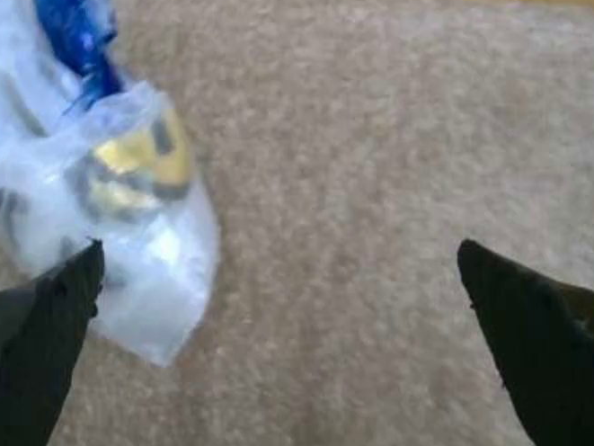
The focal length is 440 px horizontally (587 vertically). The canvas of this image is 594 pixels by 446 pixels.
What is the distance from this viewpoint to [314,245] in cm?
22.7

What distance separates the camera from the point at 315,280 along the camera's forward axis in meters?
0.218

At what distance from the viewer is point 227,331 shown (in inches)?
7.79

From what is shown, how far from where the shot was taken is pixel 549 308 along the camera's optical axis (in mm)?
96

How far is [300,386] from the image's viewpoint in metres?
0.192

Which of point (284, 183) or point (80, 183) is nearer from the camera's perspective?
point (80, 183)

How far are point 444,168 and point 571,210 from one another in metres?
0.074

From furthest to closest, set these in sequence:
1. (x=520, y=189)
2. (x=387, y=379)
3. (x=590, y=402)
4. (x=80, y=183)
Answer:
(x=520, y=189) → (x=387, y=379) → (x=80, y=183) → (x=590, y=402)

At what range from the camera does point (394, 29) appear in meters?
0.318

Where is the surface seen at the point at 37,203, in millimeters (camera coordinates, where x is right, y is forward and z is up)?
(-99, 156, 6)

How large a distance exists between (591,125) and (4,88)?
1.100 ft

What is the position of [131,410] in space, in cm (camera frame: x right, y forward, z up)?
(-7.0, 17.4, -5.9)

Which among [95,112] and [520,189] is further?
[520,189]

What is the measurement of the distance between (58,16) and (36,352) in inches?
5.02

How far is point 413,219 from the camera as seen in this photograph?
24.5 centimetres

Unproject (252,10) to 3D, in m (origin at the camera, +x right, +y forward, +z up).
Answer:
(-0.032, 0.305, 0.110)

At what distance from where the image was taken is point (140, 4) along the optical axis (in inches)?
11.42

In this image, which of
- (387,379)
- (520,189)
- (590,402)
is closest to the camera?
(590,402)

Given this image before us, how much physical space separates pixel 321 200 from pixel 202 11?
137 millimetres

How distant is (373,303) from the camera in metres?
0.217

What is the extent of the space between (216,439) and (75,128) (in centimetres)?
10.9

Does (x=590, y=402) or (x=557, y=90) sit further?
(x=557, y=90)

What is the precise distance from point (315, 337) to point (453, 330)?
68 mm
